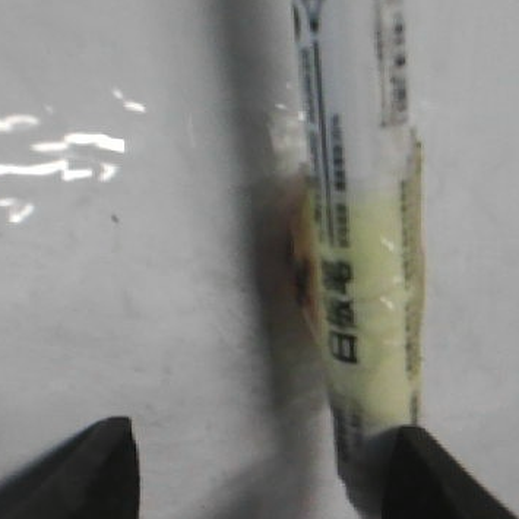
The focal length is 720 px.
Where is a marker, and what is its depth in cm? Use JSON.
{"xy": [348, 13], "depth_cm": 9.1}
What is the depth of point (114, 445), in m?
0.101
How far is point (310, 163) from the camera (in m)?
0.103
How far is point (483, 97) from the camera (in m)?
0.148
